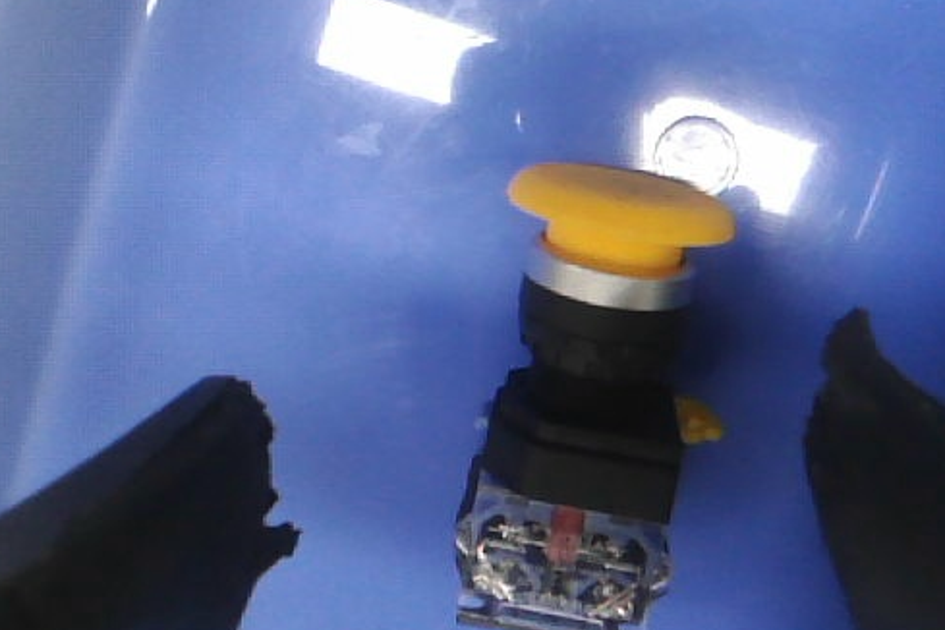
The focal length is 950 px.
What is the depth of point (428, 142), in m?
0.18
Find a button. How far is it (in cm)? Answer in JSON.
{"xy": [582, 429], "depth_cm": 15.2}
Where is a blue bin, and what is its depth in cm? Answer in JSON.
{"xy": [207, 178], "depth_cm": 18.0}
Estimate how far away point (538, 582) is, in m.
0.15
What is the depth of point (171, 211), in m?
0.18
